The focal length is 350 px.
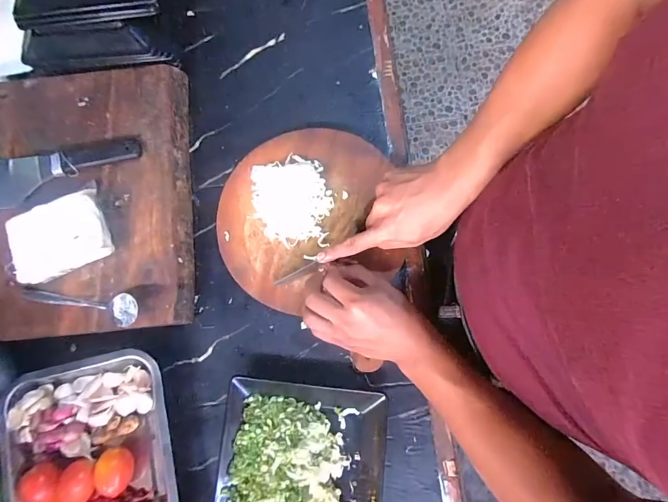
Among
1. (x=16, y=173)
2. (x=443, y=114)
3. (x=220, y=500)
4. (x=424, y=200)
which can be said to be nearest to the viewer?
(x=424, y=200)

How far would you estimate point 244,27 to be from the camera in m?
0.53

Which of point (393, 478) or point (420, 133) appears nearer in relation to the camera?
point (393, 478)

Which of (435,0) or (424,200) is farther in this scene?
(435,0)

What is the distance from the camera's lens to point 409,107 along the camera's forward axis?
137.0 cm

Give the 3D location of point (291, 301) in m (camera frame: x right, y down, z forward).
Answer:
(-0.055, 0.066, 0.450)

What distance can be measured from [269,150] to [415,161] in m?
0.97

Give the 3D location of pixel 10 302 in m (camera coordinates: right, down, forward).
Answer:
(-0.420, 0.067, 0.449)

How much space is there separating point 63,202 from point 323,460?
1.529ft

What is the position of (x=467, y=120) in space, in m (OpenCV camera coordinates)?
(0.521, -0.510, 1.352)

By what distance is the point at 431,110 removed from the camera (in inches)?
53.68

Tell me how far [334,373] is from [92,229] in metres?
0.37

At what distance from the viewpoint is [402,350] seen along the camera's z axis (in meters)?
0.39

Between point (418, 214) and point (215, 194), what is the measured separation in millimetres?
300

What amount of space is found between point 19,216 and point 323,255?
0.39 m

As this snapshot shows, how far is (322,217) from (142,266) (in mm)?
247

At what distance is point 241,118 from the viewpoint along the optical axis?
1.714ft

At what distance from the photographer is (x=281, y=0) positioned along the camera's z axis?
545 mm

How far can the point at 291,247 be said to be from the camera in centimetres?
46.5

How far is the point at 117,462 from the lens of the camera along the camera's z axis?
423 mm

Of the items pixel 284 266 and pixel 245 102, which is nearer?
pixel 284 266

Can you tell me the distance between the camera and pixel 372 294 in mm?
386

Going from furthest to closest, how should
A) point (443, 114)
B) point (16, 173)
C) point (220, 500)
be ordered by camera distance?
1. point (443, 114)
2. point (16, 173)
3. point (220, 500)
